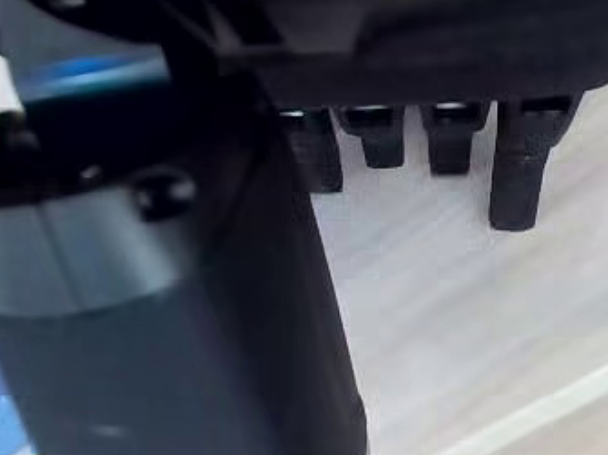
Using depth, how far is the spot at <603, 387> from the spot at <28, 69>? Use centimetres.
about 14.4 cm
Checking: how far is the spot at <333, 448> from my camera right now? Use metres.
about 0.059 m
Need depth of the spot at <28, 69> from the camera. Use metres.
about 0.051 m
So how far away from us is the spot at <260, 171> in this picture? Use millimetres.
about 56 mm
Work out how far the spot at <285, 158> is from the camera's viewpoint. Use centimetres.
about 6.4 cm
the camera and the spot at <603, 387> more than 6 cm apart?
yes
